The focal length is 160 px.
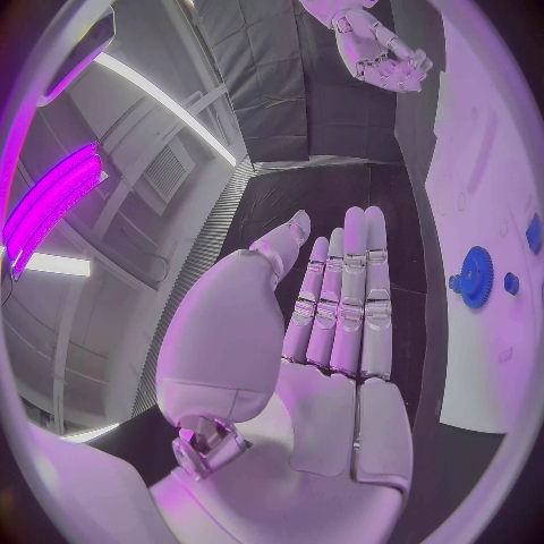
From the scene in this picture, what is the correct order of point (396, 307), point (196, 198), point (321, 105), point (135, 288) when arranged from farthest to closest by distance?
point (196, 198) → point (135, 288) → point (321, 105) → point (396, 307)

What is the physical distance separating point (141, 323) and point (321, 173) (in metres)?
1.81

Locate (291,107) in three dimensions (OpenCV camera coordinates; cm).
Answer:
(11.8, -91.3, 82.5)

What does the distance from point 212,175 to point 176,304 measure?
4.284 feet

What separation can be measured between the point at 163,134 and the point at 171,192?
0.50m

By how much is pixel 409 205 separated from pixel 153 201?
7.110 feet

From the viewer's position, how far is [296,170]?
3.770 feet

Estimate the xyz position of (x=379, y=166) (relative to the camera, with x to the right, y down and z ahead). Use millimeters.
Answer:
(770, -634, 883)

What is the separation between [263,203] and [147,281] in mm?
1214

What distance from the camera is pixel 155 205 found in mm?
1270

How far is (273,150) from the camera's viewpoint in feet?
3.74

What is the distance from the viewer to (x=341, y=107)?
28.92 inches

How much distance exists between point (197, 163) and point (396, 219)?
2.04 m

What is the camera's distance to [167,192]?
1328mm

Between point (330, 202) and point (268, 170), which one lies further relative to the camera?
point (268, 170)

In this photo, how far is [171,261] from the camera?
1268mm

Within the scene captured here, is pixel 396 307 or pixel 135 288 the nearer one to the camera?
pixel 396 307

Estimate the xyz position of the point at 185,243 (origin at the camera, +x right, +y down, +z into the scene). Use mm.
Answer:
(-851, -231, 1318)

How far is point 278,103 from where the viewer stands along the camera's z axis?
82.6 centimetres

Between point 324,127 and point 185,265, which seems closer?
point 324,127

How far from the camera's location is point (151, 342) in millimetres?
1006

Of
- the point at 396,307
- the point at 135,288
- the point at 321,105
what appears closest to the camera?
the point at 396,307

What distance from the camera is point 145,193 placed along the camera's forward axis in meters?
1.16
